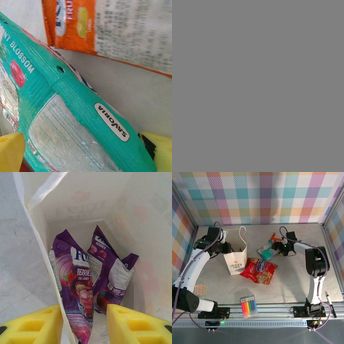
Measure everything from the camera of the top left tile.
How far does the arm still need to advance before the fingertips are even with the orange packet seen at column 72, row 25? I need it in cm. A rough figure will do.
3 cm
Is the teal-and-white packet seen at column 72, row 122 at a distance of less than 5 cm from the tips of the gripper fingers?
yes
